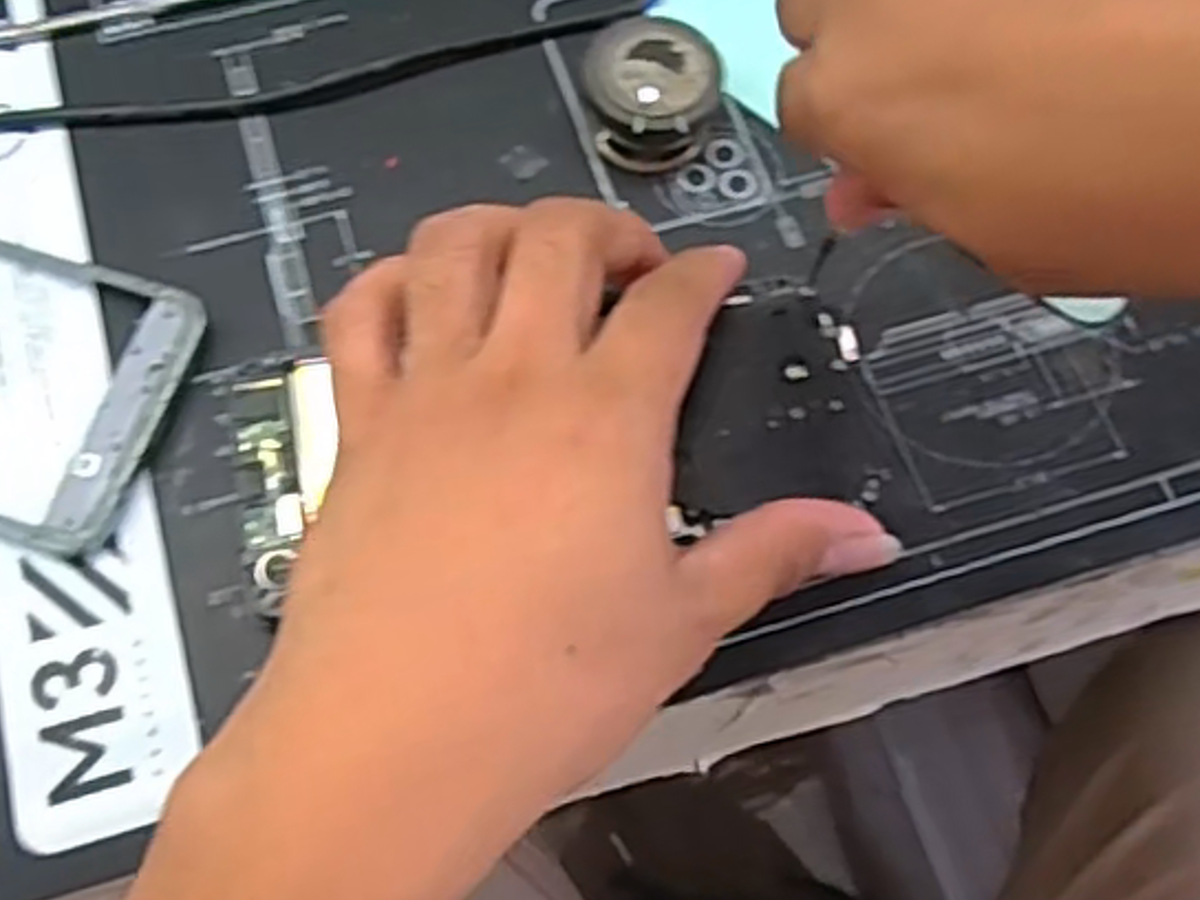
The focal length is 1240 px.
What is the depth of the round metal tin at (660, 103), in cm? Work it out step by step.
Endpoints: (651, 15), (651, 174)
Actual size: about 4.5 cm
Size in pixels = 174 - 15 = 159 px
Distance from the camera = focal length * actual size / size in pixels = 1240 * 4.5 / 159 = 35.1 cm
